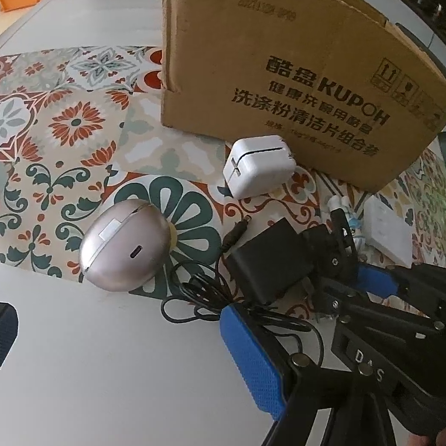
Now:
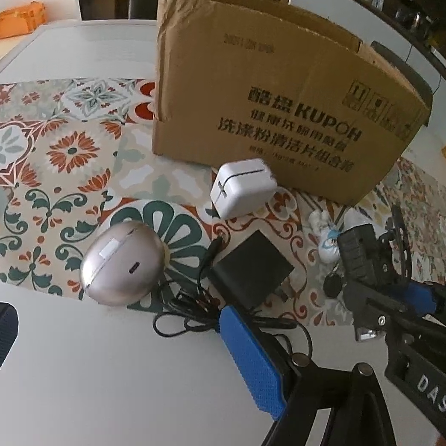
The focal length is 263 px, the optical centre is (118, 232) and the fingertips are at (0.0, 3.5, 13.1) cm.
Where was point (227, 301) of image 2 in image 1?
[244, 293]
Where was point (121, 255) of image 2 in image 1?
[122, 238]
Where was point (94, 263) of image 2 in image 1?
[94, 244]
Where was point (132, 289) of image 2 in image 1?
[133, 274]
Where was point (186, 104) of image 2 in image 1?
[197, 72]
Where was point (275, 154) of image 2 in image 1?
[294, 131]
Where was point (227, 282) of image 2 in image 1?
[246, 273]
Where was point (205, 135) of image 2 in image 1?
[218, 107]
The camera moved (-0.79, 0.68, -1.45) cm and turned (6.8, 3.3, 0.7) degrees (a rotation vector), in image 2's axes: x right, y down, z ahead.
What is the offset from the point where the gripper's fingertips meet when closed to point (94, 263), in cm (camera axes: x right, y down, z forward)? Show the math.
Same point in image 1: (94, 244)
Lens distortion: small
Without the rotation = (94, 244) rotated by (-6.8, -3.3, -0.7) degrees = (79, 276)
Parallax in x = 79 - 94 = -15 px
Pixels from centre = 79 - 118 = -39 px
Depth = (focal length · move right - pixels from centre · move ahead) / parallax = (263 · (-0.79) - (-39) · (-1.45)) / (-15) = (-207.77 - 56.55) / (-15) = -264.32 / (-15) = 17.6 cm
Right of the camera = (x - centre x) · depth / focal length = (94 - 118) · 17.6 / 263 = -1.6 cm
Down from the camera = (y - centre y) · depth / focal length = (263 - 232) · 17.6 / 263 = 2.1 cm
Offset = (right, down, depth) - fingertips = (-1.6, 2.1, 17.6) - (0.0, 3.5, 13.1) = (-1.6, -1.4, 4.5) cm
Would closing now pinch that exact spot? no
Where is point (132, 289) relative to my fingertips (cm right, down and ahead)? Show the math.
Same point in image 1: (133, 274)
Lens distortion: small
Without the rotation = (133, 274) rotated by (-6.8, -3.3, -0.7) degrees = (119, 307)
Parallax in y = 307 - 289 = 18 px
Pixels from centre = 307 - 232 = 75 px
Depth = (focal length · move down - pixels from centre · move ahead) / parallax = (263 · 0.68 - 75 · (-1.45)) / 18 = (178.84 - (-108.75)) / 18 = 287.59 / 18 = 16.0 cm
Right of the camera = (x - centre x) · depth / focal length = (132 - 118) · 16.0 / 263 = 0.9 cm
Down from the camera = (y - centre y) · depth / focal length = (289 - 232) · 16.0 / 263 = 3.5 cm
Offset = (right, down, depth) - fingertips = (0.9, 3.5, 16.0) - (0.0, 3.5, 13.1) = (0.9, 0.0, 2.9) cm
Would closing now pinch that exact spot? no
